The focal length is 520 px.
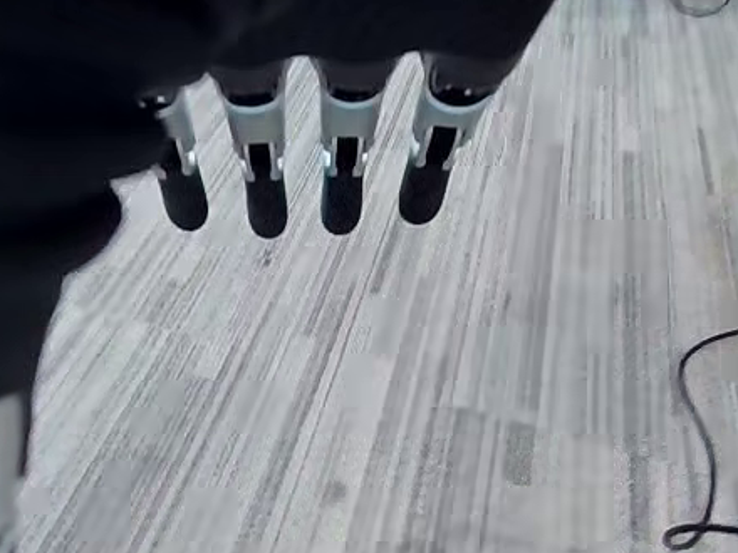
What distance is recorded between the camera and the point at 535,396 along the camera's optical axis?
0.717 meters

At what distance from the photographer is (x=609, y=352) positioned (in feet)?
2.519

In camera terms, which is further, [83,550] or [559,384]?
[559,384]

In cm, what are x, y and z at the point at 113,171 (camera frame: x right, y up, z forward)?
(-3.7, 1.5, 7.5)

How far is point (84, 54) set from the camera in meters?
0.062

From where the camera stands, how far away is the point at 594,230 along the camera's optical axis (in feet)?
3.064

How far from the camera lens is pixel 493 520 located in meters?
0.603

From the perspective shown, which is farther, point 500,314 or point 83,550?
point 500,314

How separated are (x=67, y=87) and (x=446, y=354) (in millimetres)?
723

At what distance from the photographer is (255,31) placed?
0.084 m

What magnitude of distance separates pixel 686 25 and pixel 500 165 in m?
0.777

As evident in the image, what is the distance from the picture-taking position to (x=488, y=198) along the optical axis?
0.983m

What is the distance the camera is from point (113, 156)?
2.89 inches

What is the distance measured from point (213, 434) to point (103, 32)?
0.669 m

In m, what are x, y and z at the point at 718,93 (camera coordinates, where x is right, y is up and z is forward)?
(0.744, 0.386, 1.225)

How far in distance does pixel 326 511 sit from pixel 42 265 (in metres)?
0.600

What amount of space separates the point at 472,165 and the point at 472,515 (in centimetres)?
66.8

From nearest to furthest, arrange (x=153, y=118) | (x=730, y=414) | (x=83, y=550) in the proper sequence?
(x=153, y=118) < (x=83, y=550) < (x=730, y=414)

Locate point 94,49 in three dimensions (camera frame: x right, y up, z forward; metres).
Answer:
(-0.032, 0.027, 0.063)

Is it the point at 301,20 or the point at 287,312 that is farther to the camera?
the point at 287,312

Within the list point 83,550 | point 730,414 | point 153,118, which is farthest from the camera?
point 730,414

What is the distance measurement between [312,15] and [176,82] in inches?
0.99

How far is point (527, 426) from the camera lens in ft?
2.253
